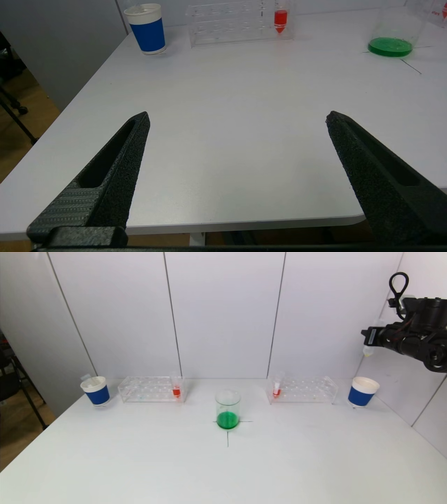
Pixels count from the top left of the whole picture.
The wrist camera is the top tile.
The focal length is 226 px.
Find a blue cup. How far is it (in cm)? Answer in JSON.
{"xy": [147, 29], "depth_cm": 48.8}
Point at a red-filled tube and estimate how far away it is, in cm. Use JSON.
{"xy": [280, 18], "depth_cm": 50.3}
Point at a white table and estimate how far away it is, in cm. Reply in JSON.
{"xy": [223, 115], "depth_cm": 33.6}
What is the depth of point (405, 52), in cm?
41.9
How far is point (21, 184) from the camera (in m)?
0.270
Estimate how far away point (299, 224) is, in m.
0.214
